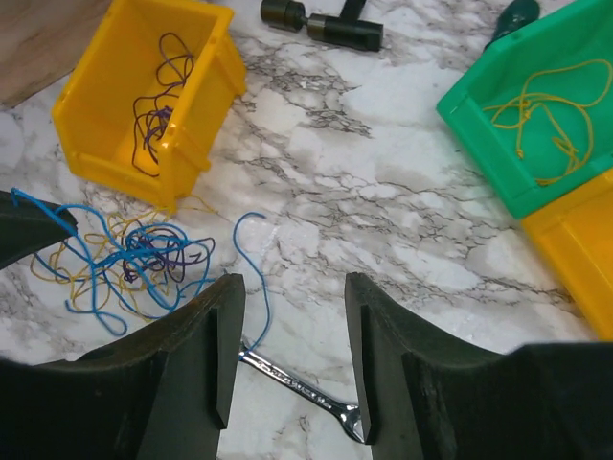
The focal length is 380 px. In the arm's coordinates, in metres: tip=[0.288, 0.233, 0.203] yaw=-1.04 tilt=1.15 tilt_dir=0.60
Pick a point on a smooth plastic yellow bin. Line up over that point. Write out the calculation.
Smooth plastic yellow bin: at (113, 74)
Spot straight below the gripper: (331, 313)
Error right in the picture: about -0.200 m
Error up in the picture: about 0.223 m
Picture right, in the arm's axes = (cos(yaw), sin(yaw)) = (cos(-1.04), sin(-1.04)) = (0.506, -0.862)
Picture up, in the arm's axes = (-sin(yaw), cos(yaw)) = (0.862, 0.506)
Move = error right * picture right + error up * picture up = -0.200 * (0.506, -0.862) + 0.223 * (0.862, 0.506) = (0.091, 0.285) m
Target = tip + move = (0.288, 0.233) + (0.091, 0.285) = (0.379, 0.518) m
Distance to move = sqrt(0.091^2 + 0.285^2) = 0.299 m
Lined up to begin with (within 0.02 m)? 0.299 >= 0.02, so no
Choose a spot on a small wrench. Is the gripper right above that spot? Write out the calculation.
Small wrench: at (346, 412)
Spot straight below the gripper: (331, 313)
Error right in the picture: about 0.010 m
Error up in the picture: about -0.079 m
Picture right, in the arm's axes = (cos(yaw), sin(yaw)) = (cos(-1.04), sin(-1.04)) = (0.506, -0.862)
Picture up, in the arm's axes = (-sin(yaw), cos(yaw)) = (0.862, 0.506)
Move = error right * picture right + error up * picture up = 0.010 * (0.506, -0.862) + (-0.079) * (0.862, 0.506) = (-0.063, -0.049) m
Target = tip + move = (0.288, 0.233) + (-0.063, -0.049) = (0.225, 0.184) m
Distance to move = sqrt((-0.063)^2 + (-0.049)^2) = 0.080 m
Lined up (within 0.02 m)? 0.080 >= 0.02, so no
